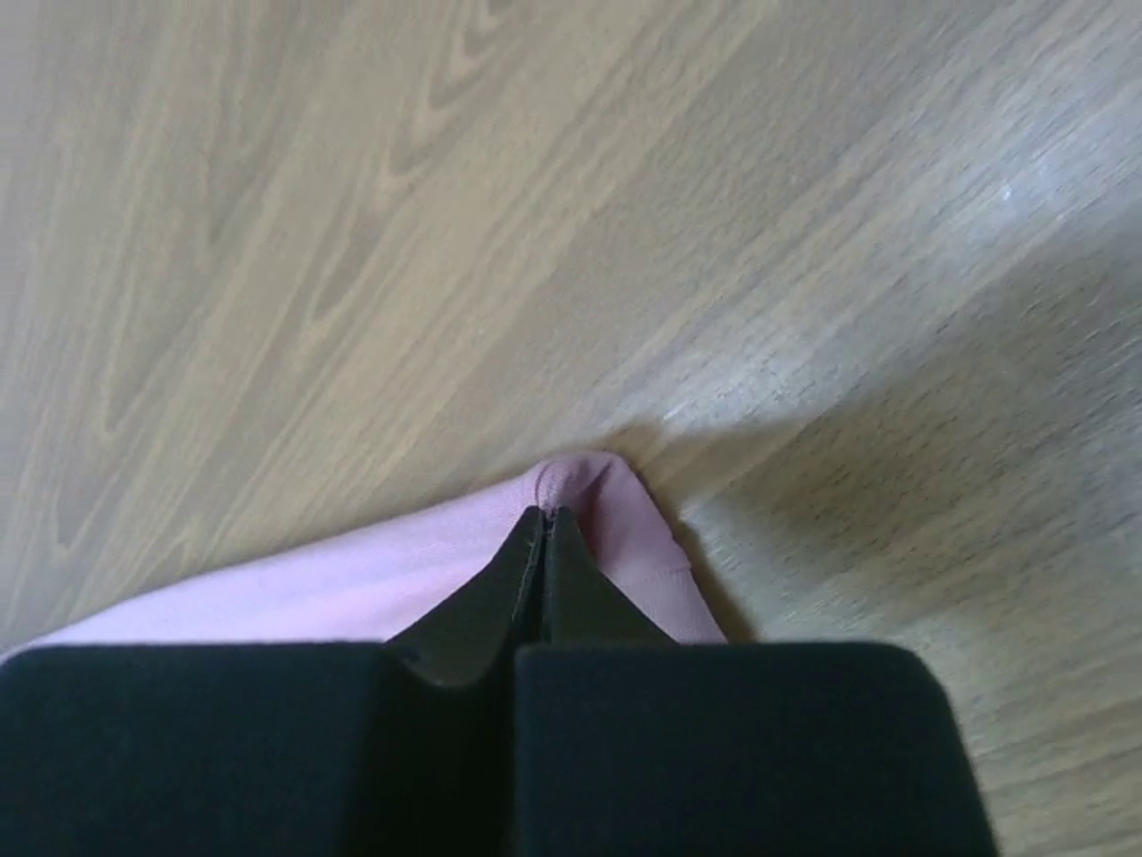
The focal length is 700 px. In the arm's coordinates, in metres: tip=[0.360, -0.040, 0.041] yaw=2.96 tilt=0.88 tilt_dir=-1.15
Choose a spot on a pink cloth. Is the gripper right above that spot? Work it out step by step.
Pink cloth: pixel (363, 584)
Going straight down, the gripper lands at: (613, 495)
Error right in the image ≈ -0.096 m
Error up in the image ≈ -0.045 m
Image right, in the arm's axes = (cos(yaw), sin(yaw)) = (cos(2.96), sin(2.96)) = (-0.984, 0.181)
Image up, in the arm's axes = (-sin(yaw), cos(yaw)) = (-0.181, -0.984)
Move = error right × image right + error up × image up = -0.096 × (-0.984, 0.181) + (-0.045) × (-0.181, -0.984) = (0.103, 0.027) m
Target = tip + move = (0.360, -0.040) + (0.103, 0.027) = (0.463, -0.013) m
Distance to move = √(0.103² + 0.027²) = 0.106 m
Lined up (within 0.02 m)? 0.106 ≥ 0.02, so no
